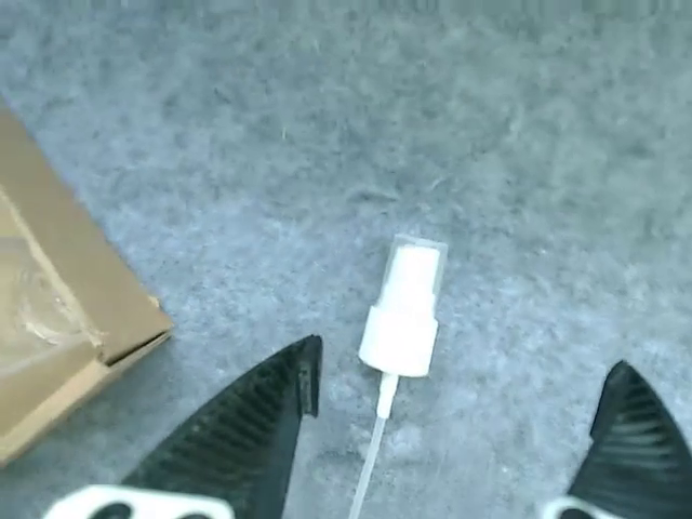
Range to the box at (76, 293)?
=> 13.3 cm.
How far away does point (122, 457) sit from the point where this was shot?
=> 17.9 cm.
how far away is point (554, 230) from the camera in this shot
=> 15.4 cm.
